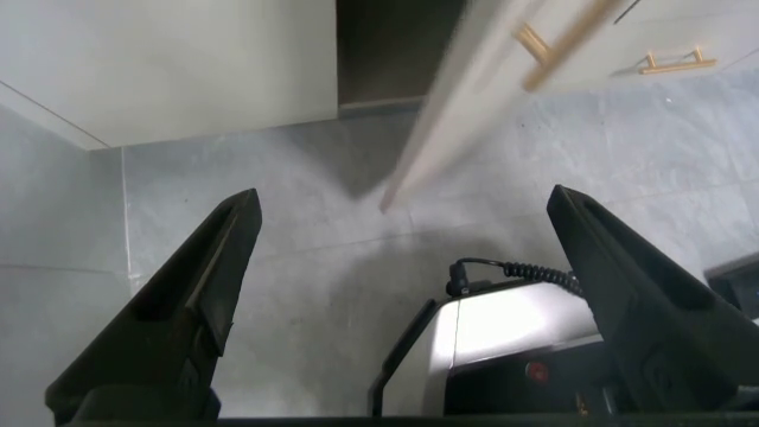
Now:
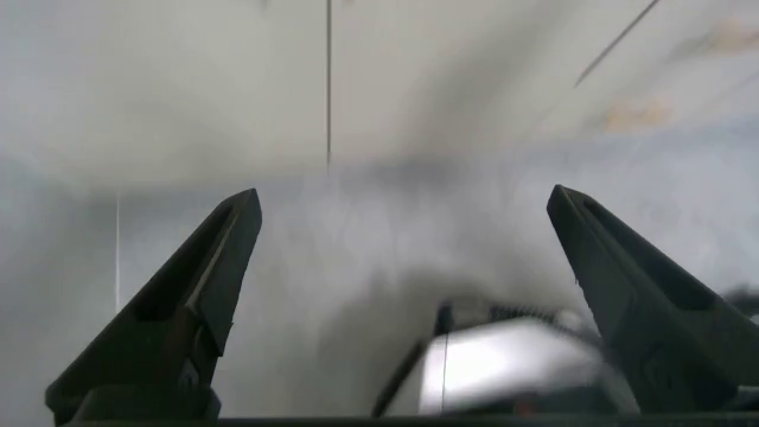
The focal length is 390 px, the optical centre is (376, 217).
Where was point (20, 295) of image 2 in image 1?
[26, 249]
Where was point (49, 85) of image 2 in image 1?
[24, 22]
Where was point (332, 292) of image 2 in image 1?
[342, 248]
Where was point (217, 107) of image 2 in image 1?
[214, 49]
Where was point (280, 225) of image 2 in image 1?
[288, 179]
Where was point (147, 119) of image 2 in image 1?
[139, 62]
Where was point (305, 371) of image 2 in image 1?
[315, 326]
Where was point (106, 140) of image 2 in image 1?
[98, 87]
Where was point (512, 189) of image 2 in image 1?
[534, 142]
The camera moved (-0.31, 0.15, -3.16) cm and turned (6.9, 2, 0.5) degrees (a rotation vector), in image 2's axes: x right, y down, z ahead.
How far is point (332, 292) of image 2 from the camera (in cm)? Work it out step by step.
Same point in image 1: (342, 248)
Lens distortion: small
Corrected for the turn = (342, 248) rotated by (-6.9, -2, -0.5) degrees = (328, 297)
Parallax in y = 297 - 292 = 5 px, too small to triangulate
Estimated depth ≈ 80.0 cm
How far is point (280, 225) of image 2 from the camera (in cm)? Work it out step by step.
Same point in image 1: (288, 179)
Lens distortion: small
Corrected for the turn = (288, 179) rotated by (-6.9, -2, -0.5) degrees = (274, 227)
Parallax in x = 274 - 280 = -6 px, too small to triangulate
Estimated depth ≈ 82.5 cm
